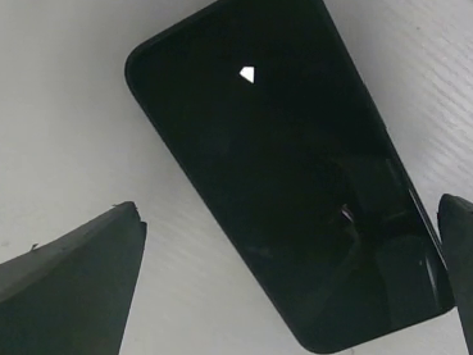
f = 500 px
Please work out how wide the phone is. [cm] Digits only.
7.0
What's the depth of the phone in this frame? [cm] Digits only.
16.7
